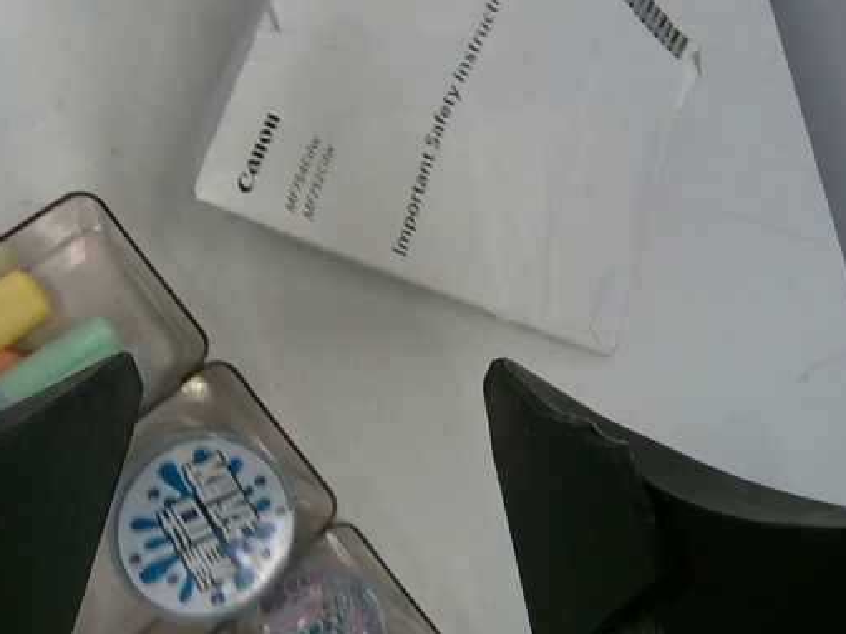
side offset the yellow highlighter:
12.3 centimetres to the left
the yellow highlighter camera depth:
25.6 centimetres
